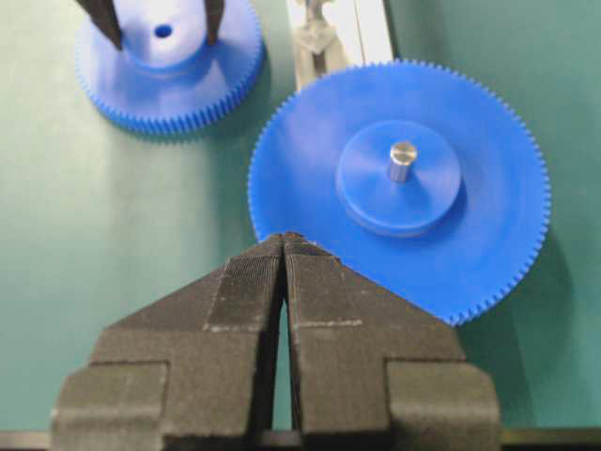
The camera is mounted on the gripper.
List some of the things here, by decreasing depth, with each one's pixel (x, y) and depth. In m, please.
1. metal bracket: [330, 36]; 0.375 m
2. metal shaft: [403, 155]; 0.281 m

